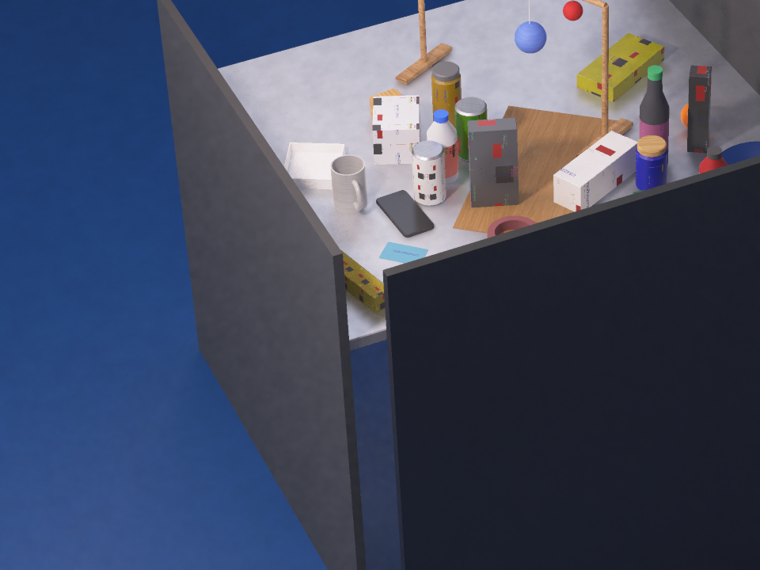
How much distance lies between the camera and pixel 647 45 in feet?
19.166

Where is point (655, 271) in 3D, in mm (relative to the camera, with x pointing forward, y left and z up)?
(5017, -511, 26)

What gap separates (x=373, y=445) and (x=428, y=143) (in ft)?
2.989

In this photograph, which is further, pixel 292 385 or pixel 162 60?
pixel 162 60

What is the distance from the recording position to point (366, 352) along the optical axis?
6.341m

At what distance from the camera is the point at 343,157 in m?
5.484

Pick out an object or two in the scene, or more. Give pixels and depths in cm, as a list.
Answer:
- tray (312, 164): 562.3 cm
- bottle (447, 141): 548.5 cm

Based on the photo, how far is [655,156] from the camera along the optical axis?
5.431m

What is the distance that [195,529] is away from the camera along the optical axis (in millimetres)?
5910

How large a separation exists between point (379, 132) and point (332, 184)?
172 mm

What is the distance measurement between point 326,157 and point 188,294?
1.008m

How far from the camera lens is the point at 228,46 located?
289.85 inches

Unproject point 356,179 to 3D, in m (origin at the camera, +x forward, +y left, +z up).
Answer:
(5.441, 0.047, 0.212)

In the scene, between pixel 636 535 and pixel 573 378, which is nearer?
pixel 573 378

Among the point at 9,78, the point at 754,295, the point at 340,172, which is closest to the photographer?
the point at 754,295

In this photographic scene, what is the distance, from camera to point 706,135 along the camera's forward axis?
556.2 centimetres

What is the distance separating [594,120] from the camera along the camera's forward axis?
569.4 centimetres

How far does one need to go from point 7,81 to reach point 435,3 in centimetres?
119.0
